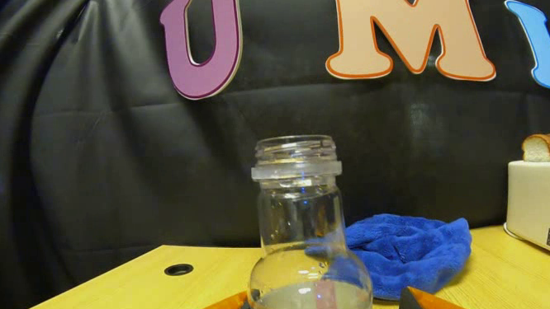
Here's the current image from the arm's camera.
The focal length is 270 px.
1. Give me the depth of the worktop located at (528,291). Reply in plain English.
The worktop located at (528,291) appears at a camera distance of 148 mm.
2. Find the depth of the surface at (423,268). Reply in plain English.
The surface at (423,268) lies at roughly 216 mm from the camera.
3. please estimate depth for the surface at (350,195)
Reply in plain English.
From the viewpoint of this photo, the surface at (350,195) is 439 mm away.
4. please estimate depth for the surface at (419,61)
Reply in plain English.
Relative to the camera, the surface at (419,61) sits at a depth of 396 mm.
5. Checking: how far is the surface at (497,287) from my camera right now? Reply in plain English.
In camera coordinates, the surface at (497,287) has a depth of 181 mm.
